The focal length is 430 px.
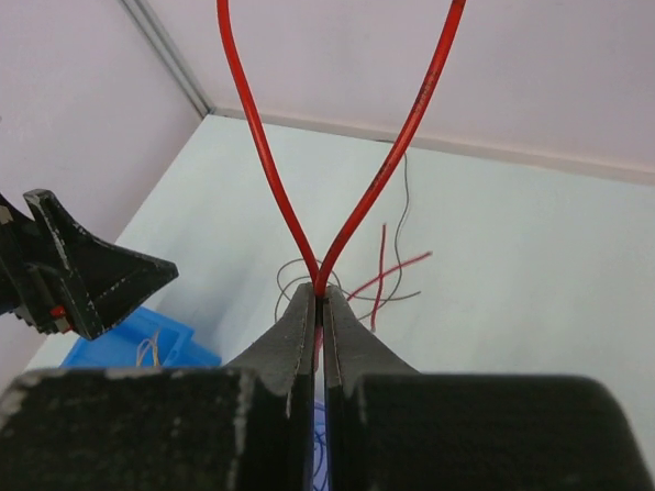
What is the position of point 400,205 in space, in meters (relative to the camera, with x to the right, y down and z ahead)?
(0.109, -0.059, 0.645)

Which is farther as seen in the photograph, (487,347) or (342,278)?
(342,278)

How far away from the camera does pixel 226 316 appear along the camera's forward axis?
0.631 metres

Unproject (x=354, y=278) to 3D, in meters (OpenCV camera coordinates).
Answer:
(0.038, 0.046, 0.606)

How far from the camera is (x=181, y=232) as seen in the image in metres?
0.743

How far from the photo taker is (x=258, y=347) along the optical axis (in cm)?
9.1

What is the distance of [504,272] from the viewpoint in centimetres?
54.9

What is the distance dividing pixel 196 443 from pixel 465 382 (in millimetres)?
21

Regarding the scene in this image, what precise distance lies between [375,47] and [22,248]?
50.5cm

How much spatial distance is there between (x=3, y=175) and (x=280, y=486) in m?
0.762

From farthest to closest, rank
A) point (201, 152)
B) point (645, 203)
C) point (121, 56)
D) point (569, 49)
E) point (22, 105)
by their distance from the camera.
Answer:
point (201, 152) → point (121, 56) → point (22, 105) → point (645, 203) → point (569, 49)

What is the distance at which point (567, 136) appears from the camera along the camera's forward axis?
0.584m

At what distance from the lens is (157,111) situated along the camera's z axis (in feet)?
2.733

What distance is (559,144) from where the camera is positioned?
601 mm

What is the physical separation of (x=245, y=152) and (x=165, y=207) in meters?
0.179

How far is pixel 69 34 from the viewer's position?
65.8 cm

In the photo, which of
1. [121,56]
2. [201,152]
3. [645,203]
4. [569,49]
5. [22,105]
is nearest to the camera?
[569,49]

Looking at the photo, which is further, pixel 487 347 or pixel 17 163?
pixel 17 163

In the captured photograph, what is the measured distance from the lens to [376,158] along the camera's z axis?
0.705 metres

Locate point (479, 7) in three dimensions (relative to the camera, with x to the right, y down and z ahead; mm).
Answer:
(173, -272, 486)

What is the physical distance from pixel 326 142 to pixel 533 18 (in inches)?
14.64

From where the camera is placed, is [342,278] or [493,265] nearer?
[493,265]

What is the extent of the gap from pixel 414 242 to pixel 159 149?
0.560 metres
